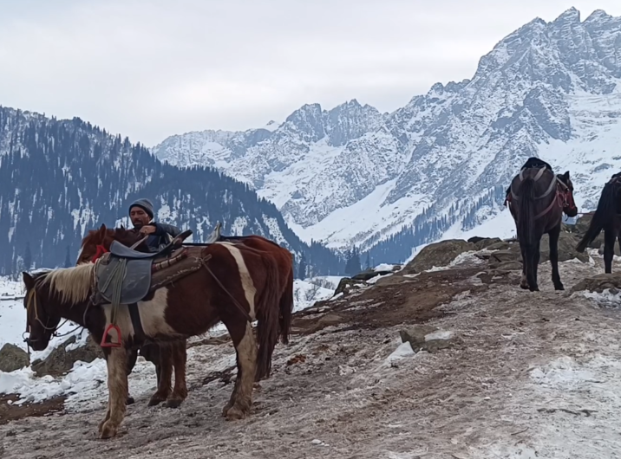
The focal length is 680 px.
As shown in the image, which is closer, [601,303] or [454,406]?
[454,406]

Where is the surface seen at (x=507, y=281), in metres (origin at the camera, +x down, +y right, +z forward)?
(1.08, 4.07, 14.01)

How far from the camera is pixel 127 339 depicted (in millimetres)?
7201

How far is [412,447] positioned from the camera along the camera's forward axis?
5.29 meters

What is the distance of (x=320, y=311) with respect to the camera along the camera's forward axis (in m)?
14.7

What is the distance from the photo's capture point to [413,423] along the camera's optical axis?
594 cm

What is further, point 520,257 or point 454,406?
point 520,257

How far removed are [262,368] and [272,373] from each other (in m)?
1.78

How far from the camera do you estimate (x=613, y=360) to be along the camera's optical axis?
285 inches

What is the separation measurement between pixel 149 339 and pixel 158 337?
0.10 meters

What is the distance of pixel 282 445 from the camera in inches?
224

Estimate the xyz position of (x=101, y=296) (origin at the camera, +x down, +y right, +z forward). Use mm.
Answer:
(711, -2216, 7138)

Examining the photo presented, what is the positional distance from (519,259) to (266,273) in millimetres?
11281

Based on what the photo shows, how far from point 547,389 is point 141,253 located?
4.46 m

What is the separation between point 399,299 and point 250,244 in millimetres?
6550

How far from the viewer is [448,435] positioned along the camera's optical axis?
5.52 metres

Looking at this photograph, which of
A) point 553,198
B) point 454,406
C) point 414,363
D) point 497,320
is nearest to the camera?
point 454,406

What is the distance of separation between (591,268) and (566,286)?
3078mm

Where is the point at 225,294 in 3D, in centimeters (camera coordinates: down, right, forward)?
(68, -91, 716)

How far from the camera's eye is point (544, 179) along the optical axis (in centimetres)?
1161

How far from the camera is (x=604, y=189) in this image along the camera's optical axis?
39.3 feet

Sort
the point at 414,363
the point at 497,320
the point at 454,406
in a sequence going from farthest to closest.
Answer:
the point at 497,320 → the point at 414,363 → the point at 454,406

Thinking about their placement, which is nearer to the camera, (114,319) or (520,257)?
(114,319)
